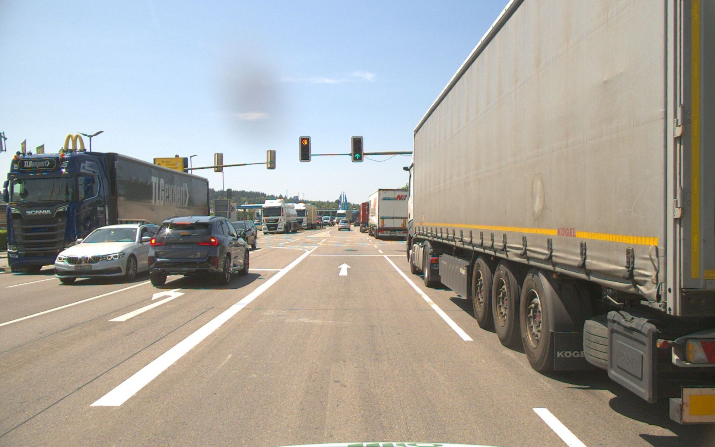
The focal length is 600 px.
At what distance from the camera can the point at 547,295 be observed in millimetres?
6062

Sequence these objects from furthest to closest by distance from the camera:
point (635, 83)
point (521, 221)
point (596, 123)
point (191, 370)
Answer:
point (521, 221), point (191, 370), point (596, 123), point (635, 83)

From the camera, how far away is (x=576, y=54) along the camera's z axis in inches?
199

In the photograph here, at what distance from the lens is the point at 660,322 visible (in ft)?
12.6

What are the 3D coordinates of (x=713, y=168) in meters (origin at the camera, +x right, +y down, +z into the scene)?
(1.84, -0.26, 3.16)

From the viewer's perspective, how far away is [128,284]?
15.3m

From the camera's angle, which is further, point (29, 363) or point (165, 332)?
point (165, 332)

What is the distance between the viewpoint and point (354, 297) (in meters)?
12.5

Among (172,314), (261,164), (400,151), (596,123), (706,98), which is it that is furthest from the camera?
(261,164)

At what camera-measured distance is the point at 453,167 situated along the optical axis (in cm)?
1079

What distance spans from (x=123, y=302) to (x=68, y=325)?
2803mm

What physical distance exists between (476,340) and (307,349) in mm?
2284

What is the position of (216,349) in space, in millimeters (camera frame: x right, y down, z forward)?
(-1780, 1489, 7278)

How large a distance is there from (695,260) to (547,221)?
2541mm

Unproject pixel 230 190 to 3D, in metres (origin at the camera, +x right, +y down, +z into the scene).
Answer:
(-17.32, -3.65, 78.47)

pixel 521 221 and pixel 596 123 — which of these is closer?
pixel 596 123

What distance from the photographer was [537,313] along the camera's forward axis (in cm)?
627

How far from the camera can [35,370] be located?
6.13m

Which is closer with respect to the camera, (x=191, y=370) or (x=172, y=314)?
(x=191, y=370)

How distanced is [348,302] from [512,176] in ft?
17.6

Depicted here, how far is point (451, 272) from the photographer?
11.4 metres

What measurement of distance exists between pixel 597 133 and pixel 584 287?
1.47m

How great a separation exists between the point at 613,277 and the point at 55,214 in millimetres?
19651
